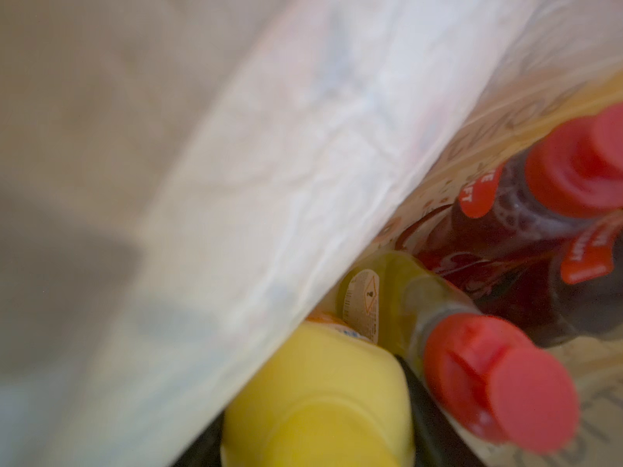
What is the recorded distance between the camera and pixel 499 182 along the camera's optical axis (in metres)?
0.107

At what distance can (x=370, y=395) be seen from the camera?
0.214 ft

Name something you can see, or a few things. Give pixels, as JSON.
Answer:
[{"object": "olive-green red-capped bottle", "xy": [395, 295]}]

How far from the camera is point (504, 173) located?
0.105 m

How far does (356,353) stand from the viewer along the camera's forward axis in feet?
0.236

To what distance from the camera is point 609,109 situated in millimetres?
81

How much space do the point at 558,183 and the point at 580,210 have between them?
0.013 metres

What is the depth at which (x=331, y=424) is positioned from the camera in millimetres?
59

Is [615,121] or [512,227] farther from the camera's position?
[512,227]

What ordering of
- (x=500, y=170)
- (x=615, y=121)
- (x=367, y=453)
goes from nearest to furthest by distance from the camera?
(x=367, y=453), (x=615, y=121), (x=500, y=170)

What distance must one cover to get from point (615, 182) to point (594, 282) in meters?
0.042

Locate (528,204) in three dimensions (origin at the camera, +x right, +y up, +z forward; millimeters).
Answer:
(86, 11, 102)

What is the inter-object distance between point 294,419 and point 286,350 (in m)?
0.016

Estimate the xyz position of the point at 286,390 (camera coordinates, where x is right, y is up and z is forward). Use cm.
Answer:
(-0.6, -3.5, 6.5)

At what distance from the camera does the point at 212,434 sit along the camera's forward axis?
6.6cm

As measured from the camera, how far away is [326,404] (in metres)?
0.062

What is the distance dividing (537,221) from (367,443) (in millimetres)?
103

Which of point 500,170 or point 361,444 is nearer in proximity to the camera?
point 361,444
